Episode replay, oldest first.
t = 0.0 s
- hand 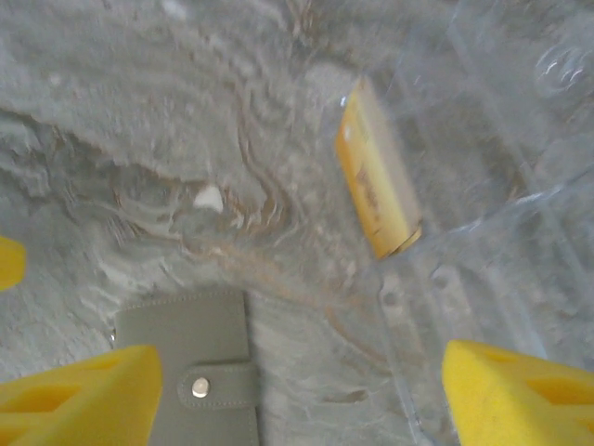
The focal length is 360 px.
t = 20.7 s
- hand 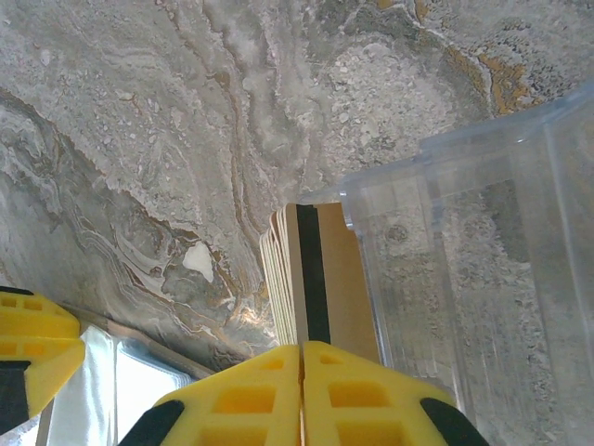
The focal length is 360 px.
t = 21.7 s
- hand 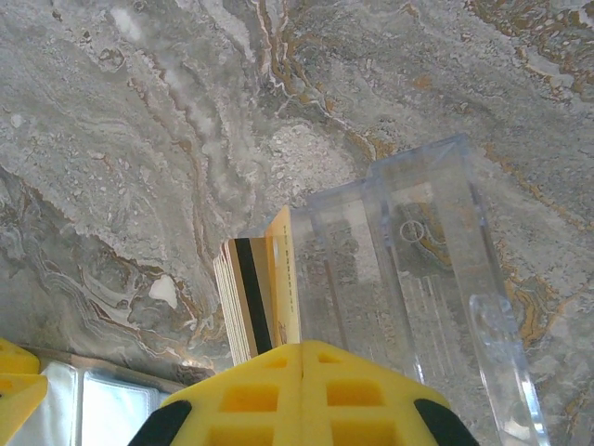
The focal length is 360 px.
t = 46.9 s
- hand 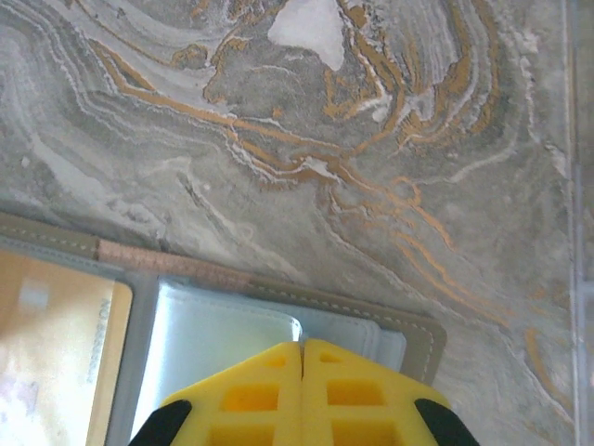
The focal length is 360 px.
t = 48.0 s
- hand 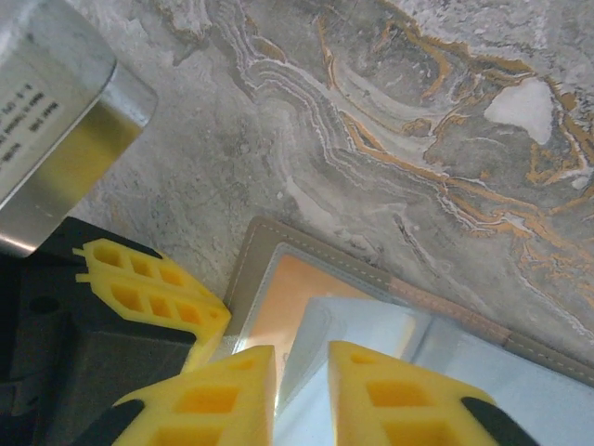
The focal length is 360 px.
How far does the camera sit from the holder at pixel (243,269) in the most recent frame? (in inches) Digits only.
6.0
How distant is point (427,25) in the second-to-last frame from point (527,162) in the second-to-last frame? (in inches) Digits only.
1.8
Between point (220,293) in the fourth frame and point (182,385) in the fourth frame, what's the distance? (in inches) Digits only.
1.1
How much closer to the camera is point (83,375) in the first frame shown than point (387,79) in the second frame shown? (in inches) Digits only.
2.5
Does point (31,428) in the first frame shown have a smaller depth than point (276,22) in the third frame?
yes
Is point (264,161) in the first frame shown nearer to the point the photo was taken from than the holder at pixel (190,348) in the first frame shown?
no
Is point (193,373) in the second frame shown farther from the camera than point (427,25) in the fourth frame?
yes
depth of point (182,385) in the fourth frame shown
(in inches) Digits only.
3.9
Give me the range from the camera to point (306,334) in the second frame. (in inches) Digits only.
3.9
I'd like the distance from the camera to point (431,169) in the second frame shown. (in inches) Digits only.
5.3
